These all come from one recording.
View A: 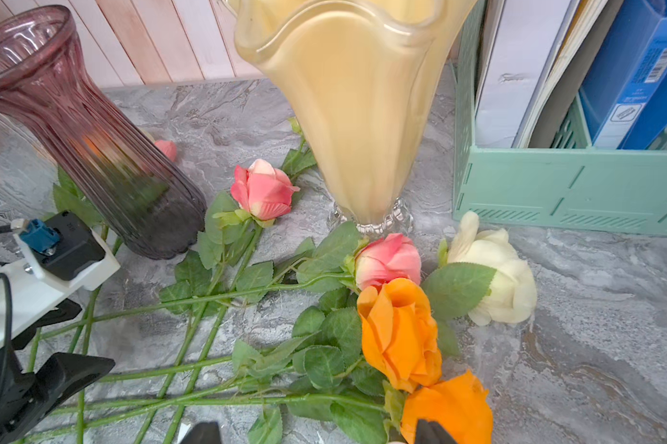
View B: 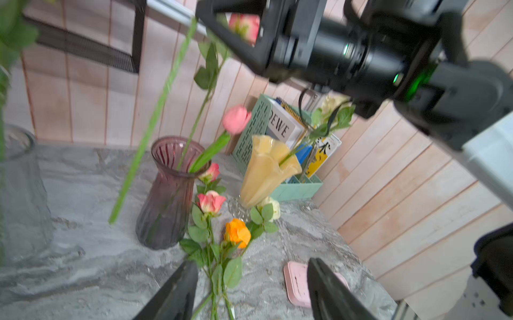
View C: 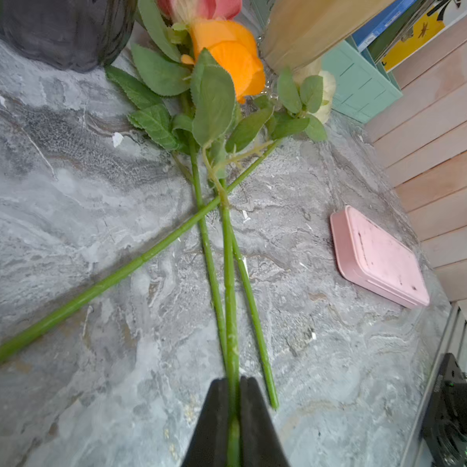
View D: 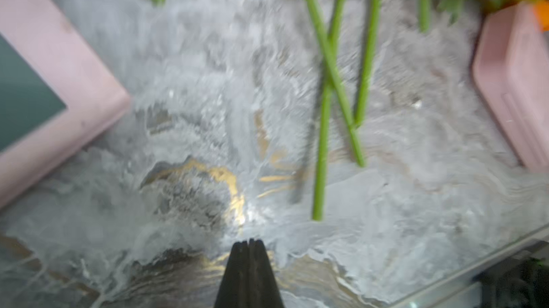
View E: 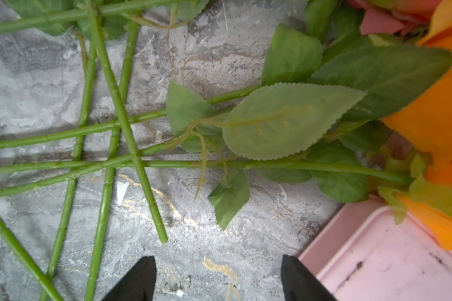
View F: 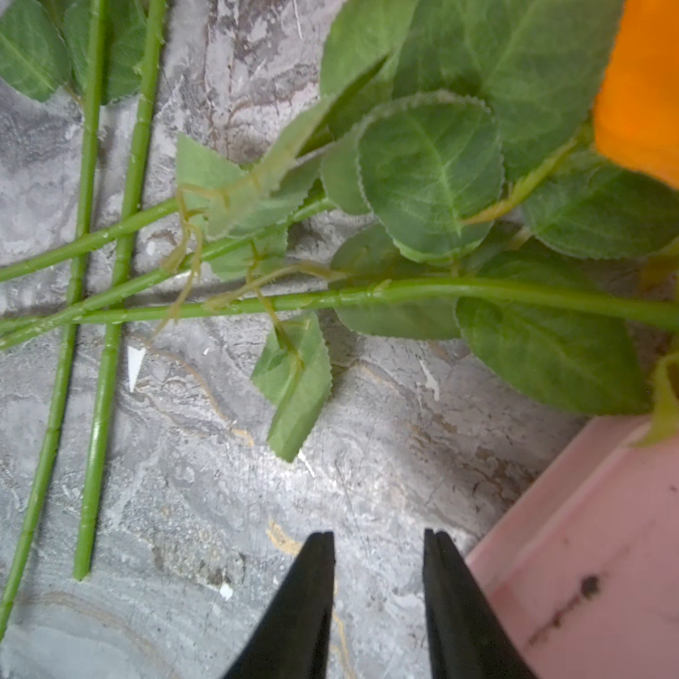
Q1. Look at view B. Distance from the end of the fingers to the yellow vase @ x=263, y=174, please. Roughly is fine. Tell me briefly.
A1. It measures 35 centimeters.

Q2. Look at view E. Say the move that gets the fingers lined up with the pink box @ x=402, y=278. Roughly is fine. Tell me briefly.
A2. Roughly 12 centimeters right and 4 centimeters down.

